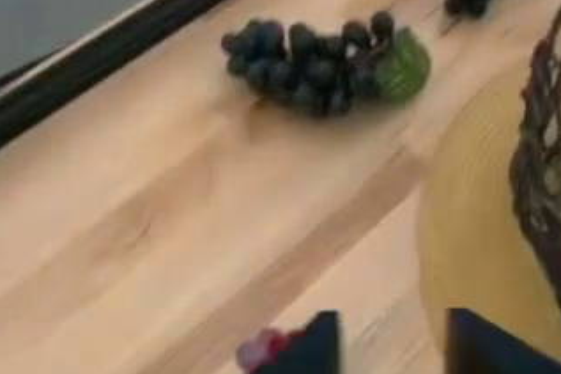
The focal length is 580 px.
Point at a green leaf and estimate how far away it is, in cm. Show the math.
Location: (407, 64)
Edges: (387, 99), (419, 42)
Size in pixels = √((419 − 387)² + (99 − 42)²) = 65 px
Actual size ≈ 4.6 cm
Distance = focal length × actual size / size in pixels = 580 × 4.6 / 65 = 41.0 cm
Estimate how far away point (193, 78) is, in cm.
43.2
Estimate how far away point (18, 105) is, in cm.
40.6
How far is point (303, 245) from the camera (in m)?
0.378
